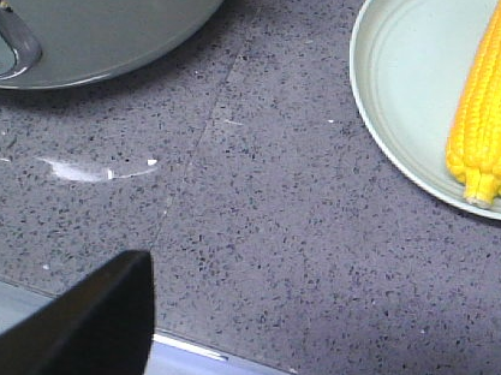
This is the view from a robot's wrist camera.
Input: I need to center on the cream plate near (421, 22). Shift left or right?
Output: Right.
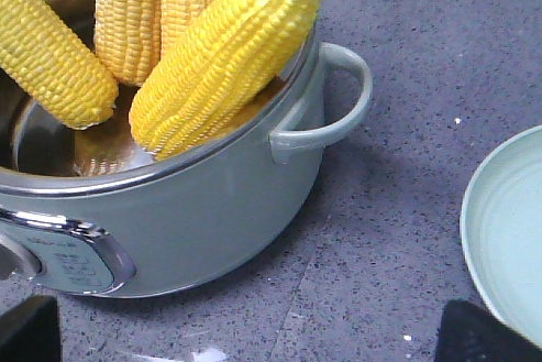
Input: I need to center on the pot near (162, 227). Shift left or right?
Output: Left.
